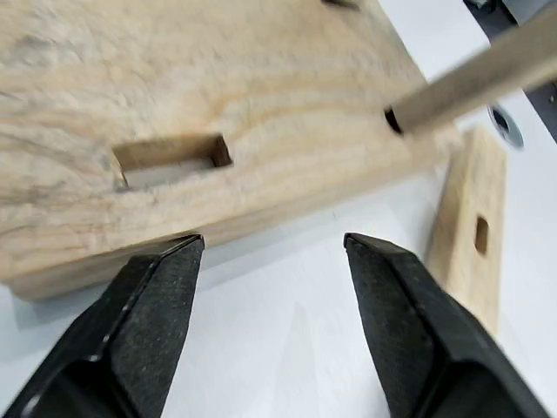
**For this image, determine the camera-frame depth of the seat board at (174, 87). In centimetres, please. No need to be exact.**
10

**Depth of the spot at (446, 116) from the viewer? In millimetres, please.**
141

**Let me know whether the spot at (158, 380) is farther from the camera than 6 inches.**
No

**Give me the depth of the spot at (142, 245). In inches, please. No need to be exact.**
3

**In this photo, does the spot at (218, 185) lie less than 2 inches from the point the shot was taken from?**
No

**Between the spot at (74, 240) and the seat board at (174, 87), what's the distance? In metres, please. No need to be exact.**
0.07

